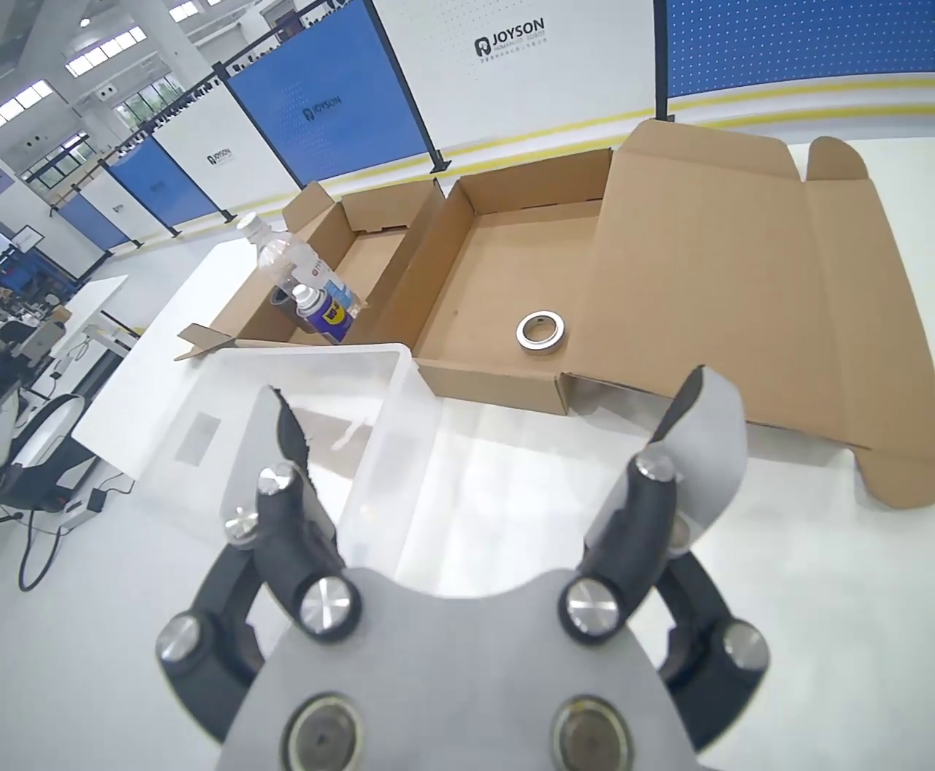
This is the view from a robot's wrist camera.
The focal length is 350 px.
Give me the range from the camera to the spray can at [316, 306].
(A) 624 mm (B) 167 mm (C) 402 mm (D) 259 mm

(C) 402 mm

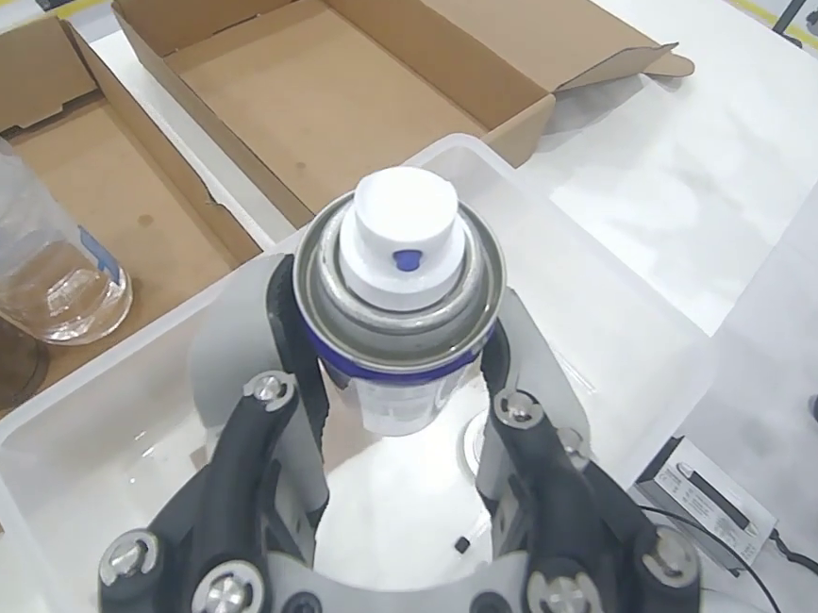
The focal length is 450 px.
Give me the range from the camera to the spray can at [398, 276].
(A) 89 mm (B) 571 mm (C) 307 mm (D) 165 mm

(A) 89 mm

